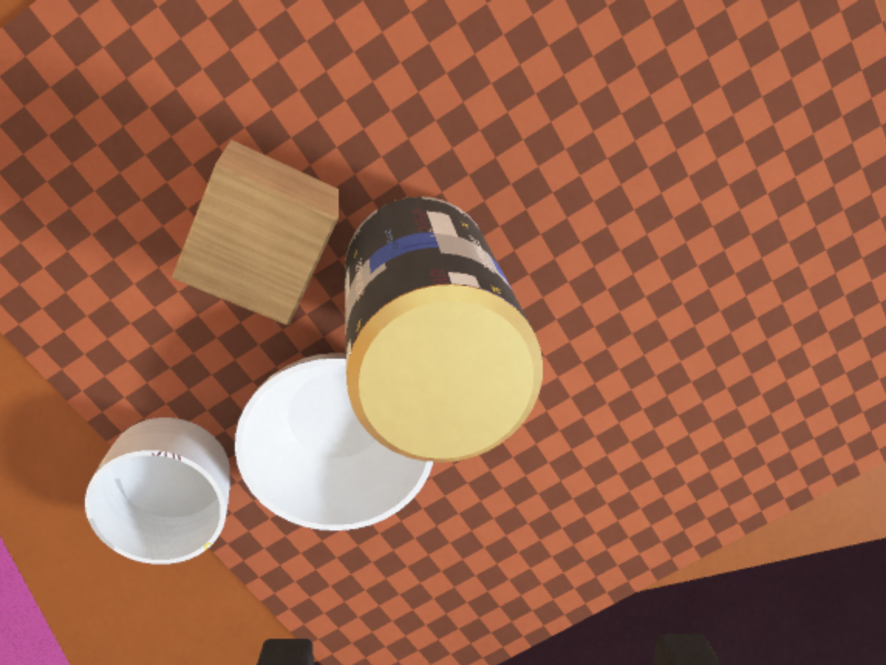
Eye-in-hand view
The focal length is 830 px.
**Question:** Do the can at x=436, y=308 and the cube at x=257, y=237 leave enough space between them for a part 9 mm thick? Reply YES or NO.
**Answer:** YES

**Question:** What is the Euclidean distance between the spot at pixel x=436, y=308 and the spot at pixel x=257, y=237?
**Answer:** 96 mm

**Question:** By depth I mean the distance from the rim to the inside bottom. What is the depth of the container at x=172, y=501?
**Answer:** 32 mm

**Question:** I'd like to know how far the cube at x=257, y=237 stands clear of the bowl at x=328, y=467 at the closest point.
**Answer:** 24 mm

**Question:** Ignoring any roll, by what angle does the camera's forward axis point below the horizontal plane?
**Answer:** 66 degrees

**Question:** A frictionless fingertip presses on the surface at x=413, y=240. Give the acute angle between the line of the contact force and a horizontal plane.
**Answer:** 0 degrees

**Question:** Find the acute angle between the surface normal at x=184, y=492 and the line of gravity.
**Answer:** 0 degrees

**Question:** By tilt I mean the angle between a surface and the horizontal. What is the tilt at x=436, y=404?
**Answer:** 0 degrees

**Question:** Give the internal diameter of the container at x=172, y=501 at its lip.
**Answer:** 59 mm

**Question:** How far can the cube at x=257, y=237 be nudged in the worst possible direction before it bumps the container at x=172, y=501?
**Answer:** 85 mm

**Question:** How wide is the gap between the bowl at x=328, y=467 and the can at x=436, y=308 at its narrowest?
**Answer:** 7 mm

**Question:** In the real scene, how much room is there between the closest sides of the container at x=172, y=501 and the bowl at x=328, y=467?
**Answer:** 12 mm

